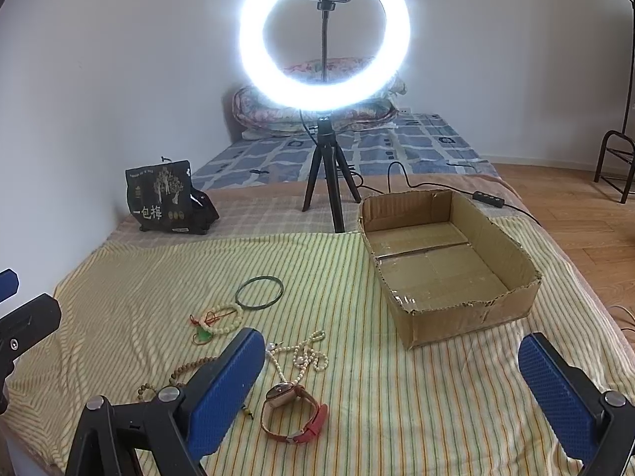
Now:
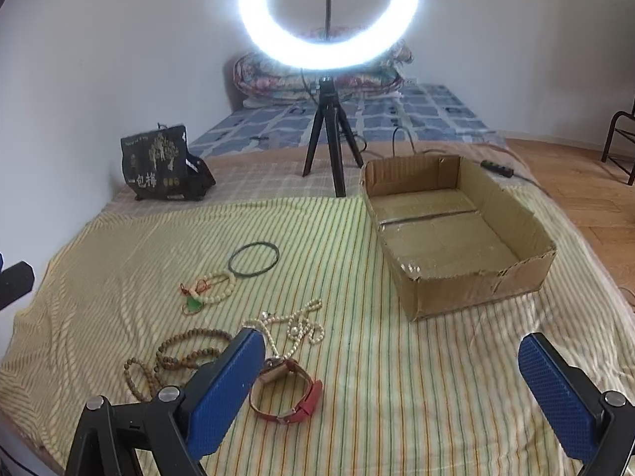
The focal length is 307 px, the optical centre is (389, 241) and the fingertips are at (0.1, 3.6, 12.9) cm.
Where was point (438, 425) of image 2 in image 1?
[434, 442]
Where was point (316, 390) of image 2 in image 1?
[322, 413]
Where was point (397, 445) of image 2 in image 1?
[397, 461]
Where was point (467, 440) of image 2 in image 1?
[461, 455]
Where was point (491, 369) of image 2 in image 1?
[482, 391]
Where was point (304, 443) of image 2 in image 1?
[312, 461]
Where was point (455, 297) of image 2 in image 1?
[448, 326]
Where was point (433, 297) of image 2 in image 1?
[427, 327]
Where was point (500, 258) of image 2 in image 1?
[490, 288]
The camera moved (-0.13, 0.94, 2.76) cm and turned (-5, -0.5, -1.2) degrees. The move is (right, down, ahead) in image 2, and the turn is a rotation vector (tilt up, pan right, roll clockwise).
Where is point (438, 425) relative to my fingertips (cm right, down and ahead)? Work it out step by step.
Match in image 1: (434, 442)
Lens distortion: too large to triangulate
Estimated depth ≈ 21.3 cm
Right of the camera ≈ 4.0 cm
Down from the camera ≈ 14.8 cm
From the fingertips = (right, down, depth) - fingertips = (4.0, 14.8, 21.3) - (0.1, 3.6, 12.9) = (3.9, 11.2, 8.4) cm
Would closing now pinch that exact spot? no
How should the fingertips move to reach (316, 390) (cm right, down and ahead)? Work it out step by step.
Match in image 1: (322, 413)
Lens distortion: too large to triangulate
Estimated depth ≈ 22.6 cm
Right of the camera ≈ -6.0 cm
Down from the camera ≈ 12.3 cm
From the fingertips = (right, down, depth) - fingertips = (-6.0, 12.3, 22.6) - (0.1, 3.6, 12.9) = (-6.1, 8.7, 9.7) cm
Would closing now pinch that exact spot? no
